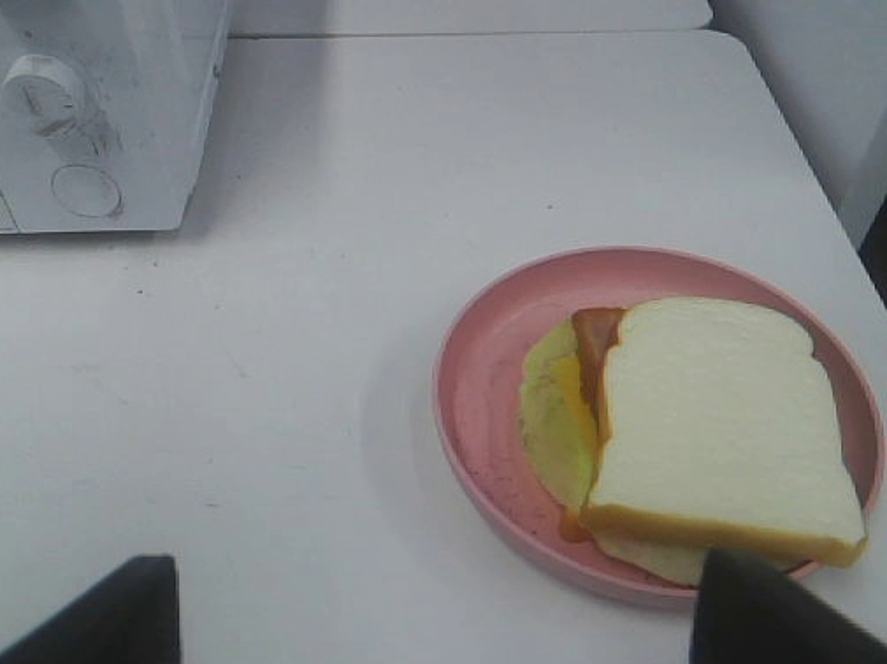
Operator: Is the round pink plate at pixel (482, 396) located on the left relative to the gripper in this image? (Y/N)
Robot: N
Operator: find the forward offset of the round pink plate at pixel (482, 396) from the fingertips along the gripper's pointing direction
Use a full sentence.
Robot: In the pointing direction, the distance still to close between the jaws and the round pink plate at pixel (482, 396) is 31.0cm.
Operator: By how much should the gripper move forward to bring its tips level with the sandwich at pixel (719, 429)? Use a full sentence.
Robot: Counting only the direction the gripper points, the sandwich at pixel (719, 429) is ahead of the jaw tips by 24.0cm.
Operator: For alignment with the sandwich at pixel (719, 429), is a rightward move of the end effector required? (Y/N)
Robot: Y
